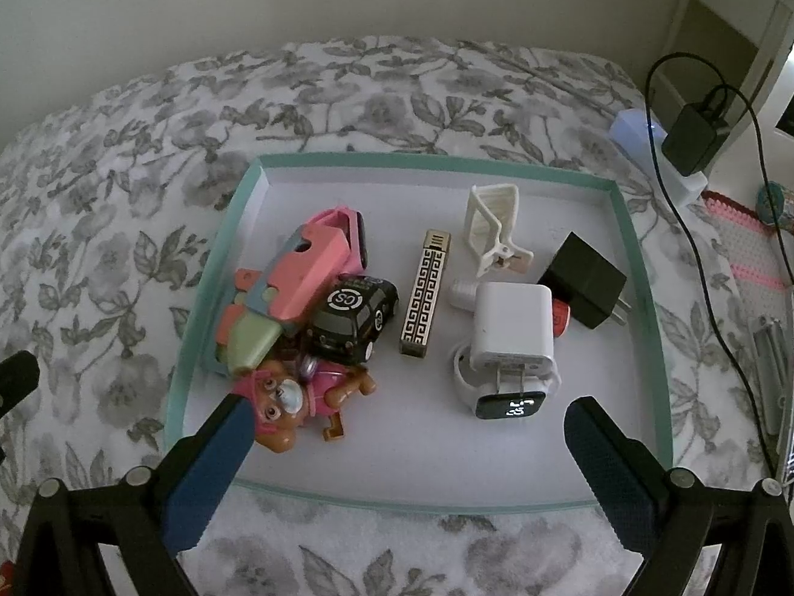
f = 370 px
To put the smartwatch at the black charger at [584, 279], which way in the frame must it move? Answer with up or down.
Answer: Up.
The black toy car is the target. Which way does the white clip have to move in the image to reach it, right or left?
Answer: Left.
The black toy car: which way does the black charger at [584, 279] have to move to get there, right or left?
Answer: Left.
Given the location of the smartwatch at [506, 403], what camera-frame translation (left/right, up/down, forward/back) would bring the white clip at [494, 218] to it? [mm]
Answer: 1mm right, 100mm down, 26mm back.
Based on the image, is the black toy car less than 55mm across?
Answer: Yep.
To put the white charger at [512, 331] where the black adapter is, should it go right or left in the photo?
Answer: Right.
